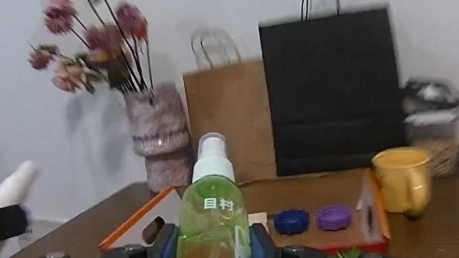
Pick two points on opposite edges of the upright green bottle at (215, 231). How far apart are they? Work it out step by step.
True size ~ 2.7 cm
Endpoints: (179, 231), (249, 231)
Apparent size = 249 - 179 = 70 px
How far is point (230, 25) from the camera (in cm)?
75.8
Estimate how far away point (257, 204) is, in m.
0.570
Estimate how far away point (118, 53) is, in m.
0.695
